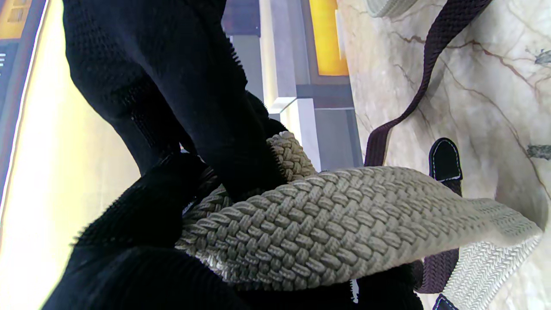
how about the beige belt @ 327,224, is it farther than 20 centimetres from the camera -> No.
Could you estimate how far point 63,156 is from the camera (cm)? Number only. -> 41.6
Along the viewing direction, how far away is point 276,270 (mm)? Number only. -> 64
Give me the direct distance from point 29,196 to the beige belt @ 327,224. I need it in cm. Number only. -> 54.5
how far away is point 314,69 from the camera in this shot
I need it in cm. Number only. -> 48.9
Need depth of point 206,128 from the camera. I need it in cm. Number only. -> 6.7
